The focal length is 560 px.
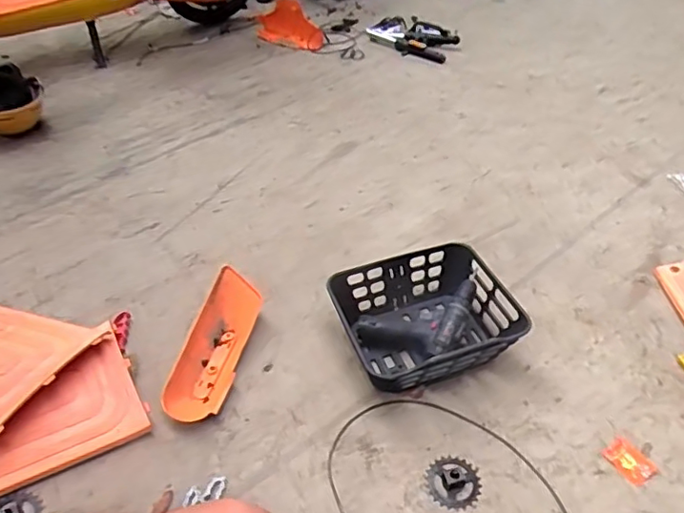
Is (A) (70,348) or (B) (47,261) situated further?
(B) (47,261)

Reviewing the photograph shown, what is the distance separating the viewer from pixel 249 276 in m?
1.231

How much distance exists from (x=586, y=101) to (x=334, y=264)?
1.106 meters

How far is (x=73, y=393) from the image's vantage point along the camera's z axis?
100.7cm

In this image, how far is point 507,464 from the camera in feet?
3.050

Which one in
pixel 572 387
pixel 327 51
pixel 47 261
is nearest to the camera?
pixel 572 387

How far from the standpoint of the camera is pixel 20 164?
1602 mm

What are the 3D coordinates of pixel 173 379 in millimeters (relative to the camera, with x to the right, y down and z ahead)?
(-311, 228, 1034)

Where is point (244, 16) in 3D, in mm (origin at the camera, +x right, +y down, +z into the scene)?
(-413, -1020, 2386)

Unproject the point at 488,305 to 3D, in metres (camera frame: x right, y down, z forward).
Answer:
(0.293, 0.098, 1.119)

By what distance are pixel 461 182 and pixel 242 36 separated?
125.4cm

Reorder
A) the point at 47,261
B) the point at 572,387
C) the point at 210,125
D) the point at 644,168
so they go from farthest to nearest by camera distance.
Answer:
1. the point at 210,125
2. the point at 644,168
3. the point at 47,261
4. the point at 572,387

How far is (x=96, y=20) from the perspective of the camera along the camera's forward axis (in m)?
2.232

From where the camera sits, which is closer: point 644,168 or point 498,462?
point 498,462

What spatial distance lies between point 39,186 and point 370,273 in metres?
0.994

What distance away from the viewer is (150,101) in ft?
6.101

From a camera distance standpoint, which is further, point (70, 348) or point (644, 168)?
point (644, 168)

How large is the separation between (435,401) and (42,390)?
706 millimetres

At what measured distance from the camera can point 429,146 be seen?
1607 millimetres

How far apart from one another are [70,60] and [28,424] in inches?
67.31

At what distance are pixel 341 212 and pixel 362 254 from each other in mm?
165

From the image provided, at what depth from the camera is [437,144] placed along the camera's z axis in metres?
1.616

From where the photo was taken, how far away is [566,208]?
1412mm
